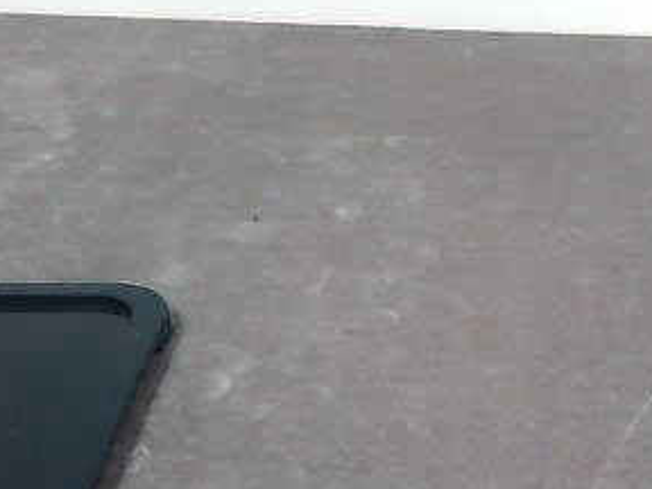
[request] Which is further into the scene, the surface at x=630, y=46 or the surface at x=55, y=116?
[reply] The surface at x=630, y=46 sits farther back.
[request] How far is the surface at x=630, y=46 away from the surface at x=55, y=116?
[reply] Best guess: 14.2 in.
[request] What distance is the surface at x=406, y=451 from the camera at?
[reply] 12.5 in from the camera.
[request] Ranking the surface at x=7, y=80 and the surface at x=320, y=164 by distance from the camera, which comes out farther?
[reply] I'd go with the surface at x=7, y=80.
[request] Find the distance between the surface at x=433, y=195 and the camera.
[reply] 18.8 in or so.
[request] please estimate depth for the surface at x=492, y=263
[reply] It's 16.6 in away.
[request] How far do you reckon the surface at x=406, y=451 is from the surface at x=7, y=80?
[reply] It's about 15.6 in.
